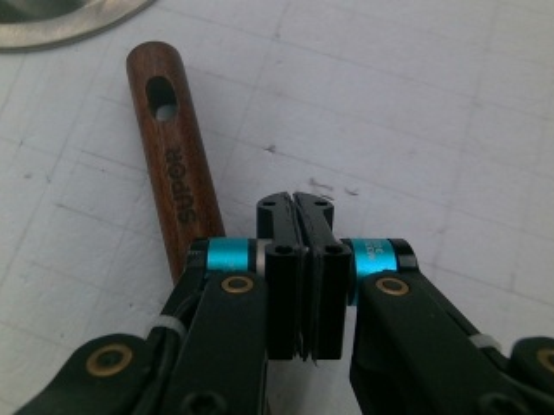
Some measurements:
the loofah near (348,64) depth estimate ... No loofah in view
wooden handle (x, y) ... (173,163)
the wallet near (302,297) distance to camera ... Wallet not visible
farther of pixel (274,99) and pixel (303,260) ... Pixel (274,99)
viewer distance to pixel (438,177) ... 12 cm
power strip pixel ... No power strip in view
